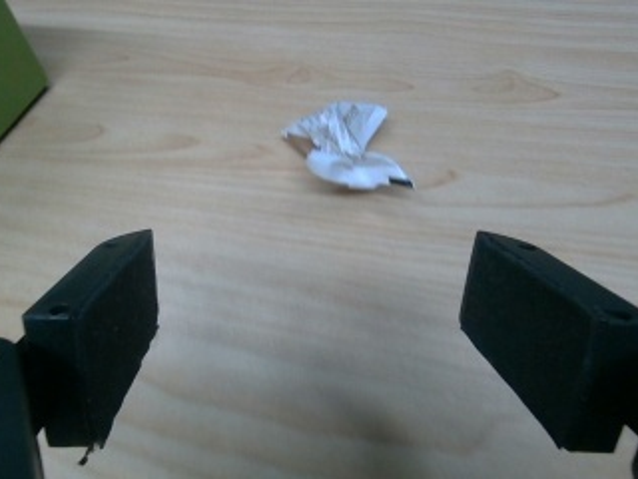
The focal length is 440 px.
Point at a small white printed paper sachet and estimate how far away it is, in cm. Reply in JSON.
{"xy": [329, 134], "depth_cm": 16.8}
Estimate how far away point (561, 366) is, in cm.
7.1
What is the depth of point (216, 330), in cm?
14.8
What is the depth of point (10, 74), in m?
0.216
